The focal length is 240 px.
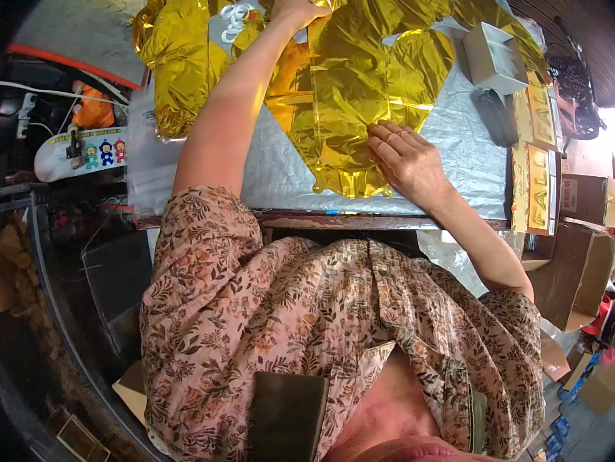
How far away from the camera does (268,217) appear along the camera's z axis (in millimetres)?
374

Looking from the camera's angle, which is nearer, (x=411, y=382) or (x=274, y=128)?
(x=411, y=382)

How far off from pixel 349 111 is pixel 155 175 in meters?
0.36

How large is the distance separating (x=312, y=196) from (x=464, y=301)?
0.941 ft

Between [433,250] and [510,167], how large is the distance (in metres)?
0.79

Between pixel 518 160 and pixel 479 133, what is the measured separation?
10.2 centimetres

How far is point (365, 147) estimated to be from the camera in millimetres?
343

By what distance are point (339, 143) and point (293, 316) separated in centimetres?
26.6

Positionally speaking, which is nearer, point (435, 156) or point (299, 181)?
point (435, 156)

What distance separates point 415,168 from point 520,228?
27.7cm

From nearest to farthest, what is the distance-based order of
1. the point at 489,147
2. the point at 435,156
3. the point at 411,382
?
the point at 411,382
the point at 435,156
the point at 489,147

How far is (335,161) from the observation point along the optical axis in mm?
350

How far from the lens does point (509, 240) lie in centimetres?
76.6

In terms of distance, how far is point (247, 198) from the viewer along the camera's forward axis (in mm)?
375

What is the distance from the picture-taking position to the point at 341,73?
322 millimetres

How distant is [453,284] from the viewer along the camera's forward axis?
328mm

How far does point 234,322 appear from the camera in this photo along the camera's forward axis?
167 millimetres

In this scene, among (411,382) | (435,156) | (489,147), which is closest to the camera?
(411,382)

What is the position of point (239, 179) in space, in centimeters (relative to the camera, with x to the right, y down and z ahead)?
(-8.2, -6.1, 27.1)

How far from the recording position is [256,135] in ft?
1.16

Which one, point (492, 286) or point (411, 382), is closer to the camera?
point (411, 382)

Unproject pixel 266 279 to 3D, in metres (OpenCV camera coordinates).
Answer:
(-0.042, 0.049, 0.235)

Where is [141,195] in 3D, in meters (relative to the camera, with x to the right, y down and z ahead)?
(-0.324, -0.067, 0.375)
